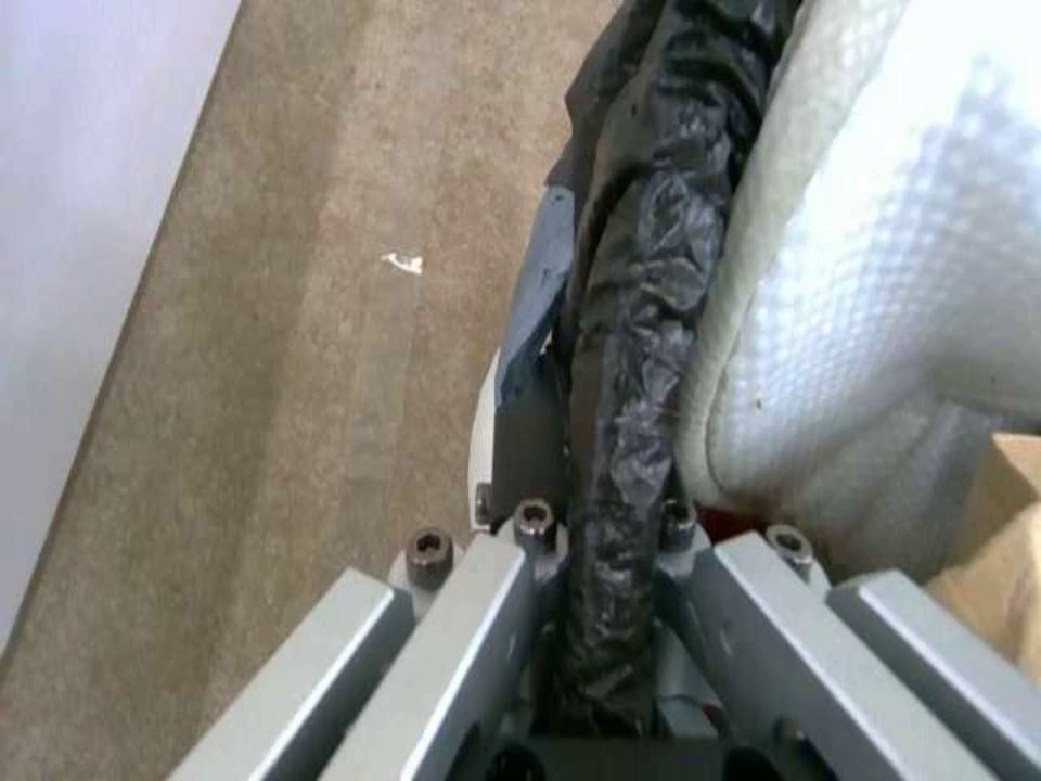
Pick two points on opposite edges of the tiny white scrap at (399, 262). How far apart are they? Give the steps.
True size: about 4.1 cm
Edge pixels: (381, 260), (422, 265)
Apparent size = sqrt((422 - 381)^2 + (265 - 260)^2) = 41 px
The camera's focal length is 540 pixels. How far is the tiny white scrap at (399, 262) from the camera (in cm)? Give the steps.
Distance from the camera = focal length * true size / apparent size = 540 * 4.1 / 41 = 54.0 cm
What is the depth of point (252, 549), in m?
0.437
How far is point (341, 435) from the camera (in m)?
0.481
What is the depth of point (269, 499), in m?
0.452
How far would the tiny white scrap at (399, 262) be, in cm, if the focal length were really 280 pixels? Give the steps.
Distance from the camera = focal length * true size / apparent size = 280 * 4.1 / 41 = 28.0 cm
